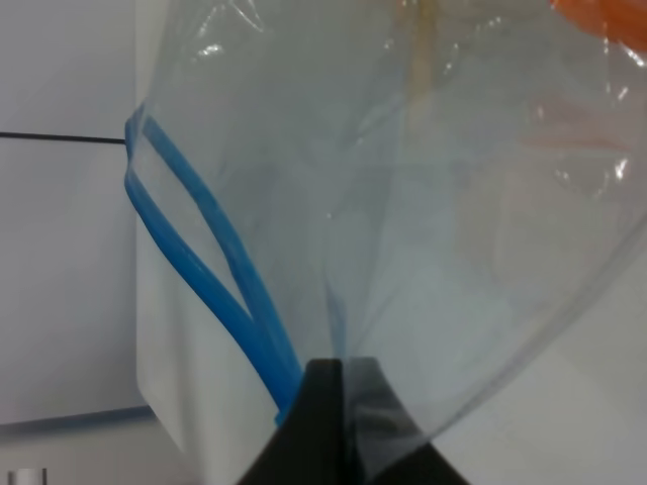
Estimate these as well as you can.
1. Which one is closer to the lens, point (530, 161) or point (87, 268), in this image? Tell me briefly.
Looks like point (530, 161).
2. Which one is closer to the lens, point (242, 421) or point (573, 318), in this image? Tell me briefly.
Looks like point (573, 318).
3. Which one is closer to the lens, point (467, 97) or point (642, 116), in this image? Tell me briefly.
Looks like point (642, 116).
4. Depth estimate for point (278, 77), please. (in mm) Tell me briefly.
Roughly 405 millimetres.
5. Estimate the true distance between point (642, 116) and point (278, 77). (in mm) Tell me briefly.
approx 251 millimetres
